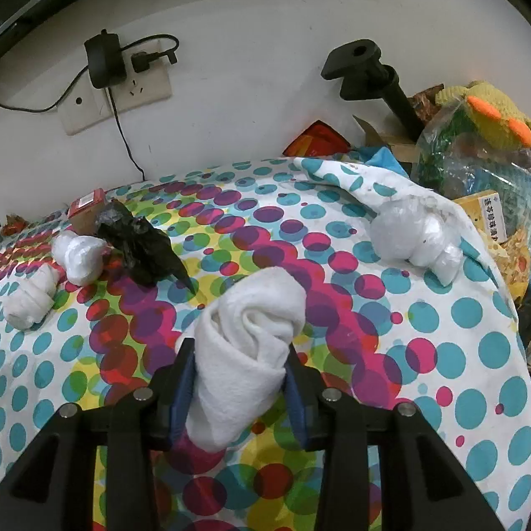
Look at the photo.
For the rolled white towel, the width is 4 cm.
